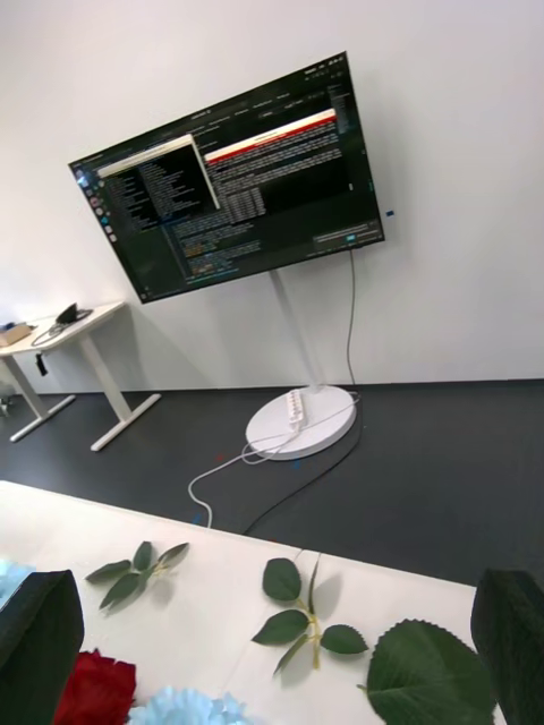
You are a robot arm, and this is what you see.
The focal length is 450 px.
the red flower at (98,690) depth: 0.39 meters.
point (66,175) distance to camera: 2.40 meters.
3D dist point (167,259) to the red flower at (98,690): 1.71 meters.
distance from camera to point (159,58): 1.83 meters.
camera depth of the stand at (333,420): 2.03 meters.
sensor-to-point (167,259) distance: 1.91 meters.
